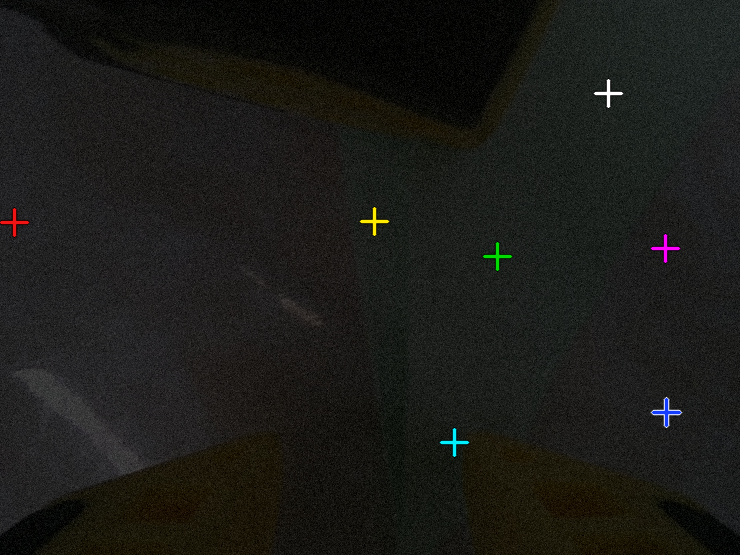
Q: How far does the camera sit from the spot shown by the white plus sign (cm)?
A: 13.0 cm
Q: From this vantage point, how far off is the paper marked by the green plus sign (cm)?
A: 12.2 cm
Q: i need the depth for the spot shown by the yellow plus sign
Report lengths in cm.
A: 12.1 cm
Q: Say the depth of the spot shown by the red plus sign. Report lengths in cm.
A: 11.4 cm
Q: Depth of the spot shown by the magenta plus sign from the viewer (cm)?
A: 12.6 cm
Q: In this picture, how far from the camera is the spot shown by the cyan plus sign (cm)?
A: 11.5 cm
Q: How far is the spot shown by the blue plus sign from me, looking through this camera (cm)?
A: 12.0 cm
